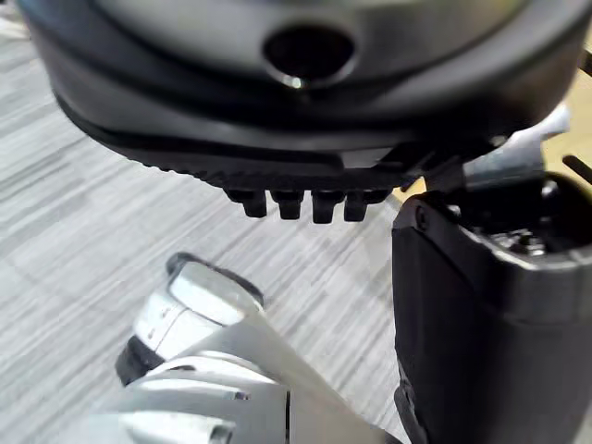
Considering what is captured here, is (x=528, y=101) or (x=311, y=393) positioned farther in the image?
(x=311, y=393)

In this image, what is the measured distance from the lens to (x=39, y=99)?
2.056 feet

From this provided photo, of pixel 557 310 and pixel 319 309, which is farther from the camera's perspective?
pixel 319 309

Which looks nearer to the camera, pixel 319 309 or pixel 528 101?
pixel 528 101

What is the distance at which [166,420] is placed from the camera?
5.18 inches

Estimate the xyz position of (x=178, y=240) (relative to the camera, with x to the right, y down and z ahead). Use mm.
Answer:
(-274, 4, 584)

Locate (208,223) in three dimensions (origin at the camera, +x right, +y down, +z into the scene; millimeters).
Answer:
(-218, -32, 604)

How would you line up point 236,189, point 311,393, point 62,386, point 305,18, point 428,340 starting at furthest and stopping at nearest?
point 62,386 → point 311,393 → point 236,189 → point 428,340 → point 305,18

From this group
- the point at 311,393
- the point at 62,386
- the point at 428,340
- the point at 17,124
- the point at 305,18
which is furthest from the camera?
the point at 17,124

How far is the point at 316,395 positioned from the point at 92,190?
0.655 metres

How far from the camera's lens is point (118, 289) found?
0.537 metres

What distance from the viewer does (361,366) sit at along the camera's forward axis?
1.883 ft

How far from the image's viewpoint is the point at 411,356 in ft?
0.254

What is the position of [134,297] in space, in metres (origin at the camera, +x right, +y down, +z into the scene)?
(-0.338, 0.115, 0.537)

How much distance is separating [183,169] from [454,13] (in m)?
0.064

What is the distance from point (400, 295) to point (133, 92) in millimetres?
82

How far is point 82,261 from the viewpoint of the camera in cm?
54.2

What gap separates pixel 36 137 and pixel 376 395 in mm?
923

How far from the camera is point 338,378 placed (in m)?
0.560

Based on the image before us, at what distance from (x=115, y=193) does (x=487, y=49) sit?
27.92 inches

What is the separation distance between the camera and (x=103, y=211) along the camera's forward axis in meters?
0.577

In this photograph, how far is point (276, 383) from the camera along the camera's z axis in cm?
17.1

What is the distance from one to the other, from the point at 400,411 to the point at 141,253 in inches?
23.65
